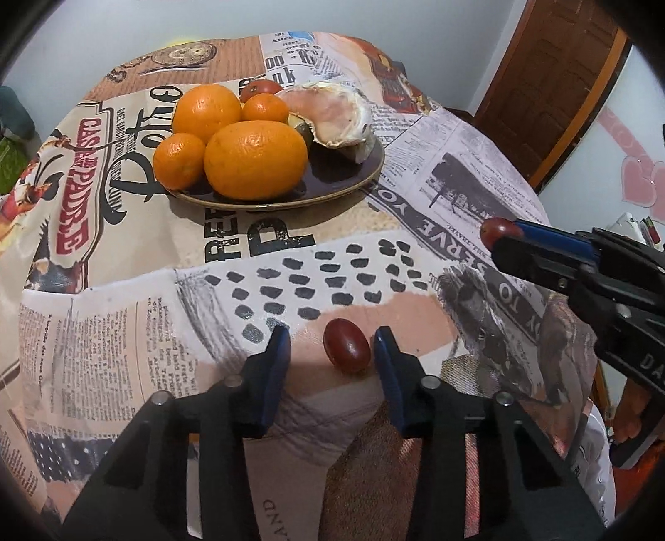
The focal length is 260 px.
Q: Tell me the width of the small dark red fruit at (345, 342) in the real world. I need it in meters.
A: 0.020
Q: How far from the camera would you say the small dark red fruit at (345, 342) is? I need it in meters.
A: 0.117
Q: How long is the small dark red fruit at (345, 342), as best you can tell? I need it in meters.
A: 0.029
